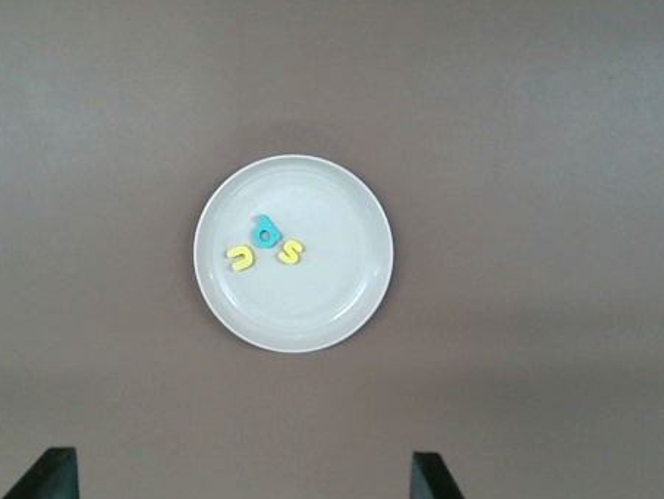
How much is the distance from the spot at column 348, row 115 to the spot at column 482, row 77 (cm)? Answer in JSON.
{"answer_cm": 13.9}
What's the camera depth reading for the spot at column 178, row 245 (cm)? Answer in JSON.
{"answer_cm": 58.0}
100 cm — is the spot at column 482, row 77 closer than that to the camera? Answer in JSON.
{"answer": true}
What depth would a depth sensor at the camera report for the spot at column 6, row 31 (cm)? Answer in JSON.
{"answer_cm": 54.5}
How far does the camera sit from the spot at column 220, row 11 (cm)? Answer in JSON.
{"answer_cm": 55.7}
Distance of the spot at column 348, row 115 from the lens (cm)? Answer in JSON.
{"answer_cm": 57.7}
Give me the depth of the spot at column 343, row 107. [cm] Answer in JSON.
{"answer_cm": 57.6}
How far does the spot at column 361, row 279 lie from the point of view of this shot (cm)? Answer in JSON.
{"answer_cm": 58.4}
